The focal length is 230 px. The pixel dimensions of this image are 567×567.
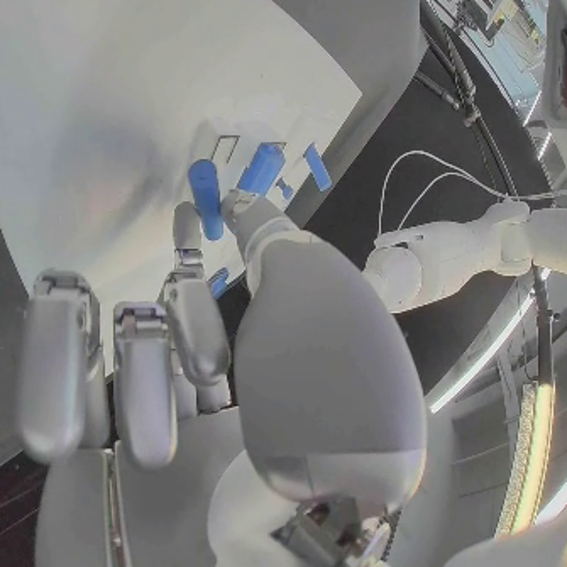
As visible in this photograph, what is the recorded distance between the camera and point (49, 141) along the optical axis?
4.7cm

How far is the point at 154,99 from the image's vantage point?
3.01 inches

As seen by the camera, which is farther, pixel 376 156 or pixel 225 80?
pixel 376 156

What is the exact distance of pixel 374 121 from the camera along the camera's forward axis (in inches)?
19.43

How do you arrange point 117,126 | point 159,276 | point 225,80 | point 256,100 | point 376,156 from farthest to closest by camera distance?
1. point 376,156
2. point 159,276
3. point 256,100
4. point 225,80
5. point 117,126

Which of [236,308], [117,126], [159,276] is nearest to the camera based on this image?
[117,126]

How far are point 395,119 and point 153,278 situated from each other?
752 millimetres

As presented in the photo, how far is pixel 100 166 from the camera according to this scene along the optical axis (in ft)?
0.245

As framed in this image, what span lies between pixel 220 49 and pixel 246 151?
6.2 centimetres

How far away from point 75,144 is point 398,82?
58.9 centimetres

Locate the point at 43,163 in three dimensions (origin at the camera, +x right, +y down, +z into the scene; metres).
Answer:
(-0.088, -0.037, 0.048)

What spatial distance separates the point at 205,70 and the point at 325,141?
0.256m

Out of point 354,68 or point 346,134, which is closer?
point 354,68

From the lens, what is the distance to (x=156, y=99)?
77 millimetres

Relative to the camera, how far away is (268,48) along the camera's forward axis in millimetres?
106

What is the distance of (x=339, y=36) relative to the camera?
14.8cm

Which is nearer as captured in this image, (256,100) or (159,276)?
(256,100)

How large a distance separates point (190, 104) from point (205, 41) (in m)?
0.028

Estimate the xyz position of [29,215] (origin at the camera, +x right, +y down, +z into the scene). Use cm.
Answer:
(-10.4, -2.3, 5.4)

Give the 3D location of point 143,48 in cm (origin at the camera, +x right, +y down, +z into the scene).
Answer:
(-4.8, -7.2, 5.6)

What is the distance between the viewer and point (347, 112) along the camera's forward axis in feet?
0.970

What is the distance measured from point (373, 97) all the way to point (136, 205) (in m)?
0.414

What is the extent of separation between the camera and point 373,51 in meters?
0.214
